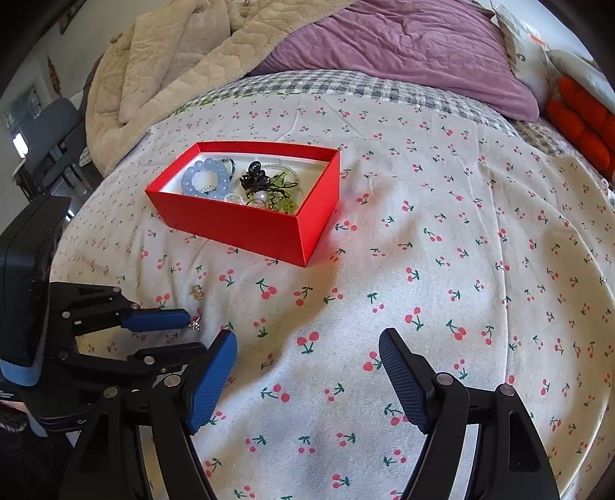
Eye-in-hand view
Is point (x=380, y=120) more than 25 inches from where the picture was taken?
no
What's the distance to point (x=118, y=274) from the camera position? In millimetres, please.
approximately 205 millimetres
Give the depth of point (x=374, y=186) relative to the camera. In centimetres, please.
approximately 22.4 centimetres
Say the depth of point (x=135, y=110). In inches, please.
approximately 17.9 inches
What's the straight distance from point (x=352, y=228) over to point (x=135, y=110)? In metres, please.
approximately 0.773 metres
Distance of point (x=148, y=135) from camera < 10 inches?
no
